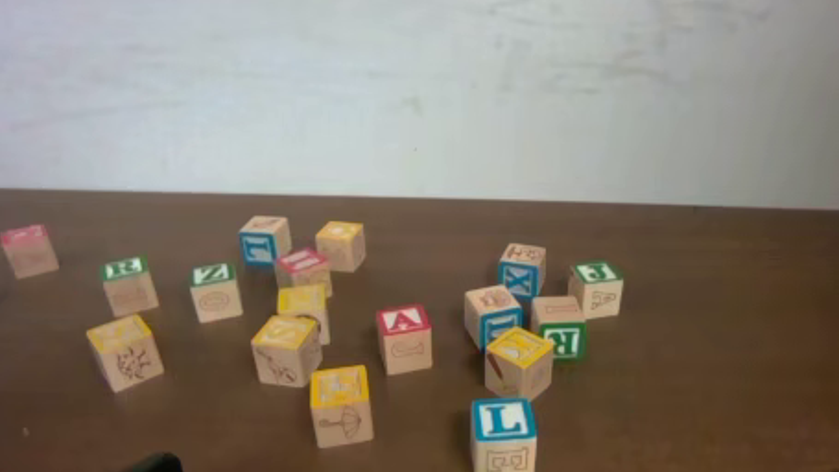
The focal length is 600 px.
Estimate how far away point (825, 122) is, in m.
0.580
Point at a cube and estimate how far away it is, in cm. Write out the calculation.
Position in the image: (500, 417)
Opposite edges: (472, 440), (535, 440)
Size in the image = 535 - 472 = 63 px
Physical size ≈ 3.1 cm
Depth = focal length × physical size / size in the image = 600 × 3.1 / 63 = 29.5 cm
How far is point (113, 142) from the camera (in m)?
0.615
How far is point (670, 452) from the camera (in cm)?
32.6
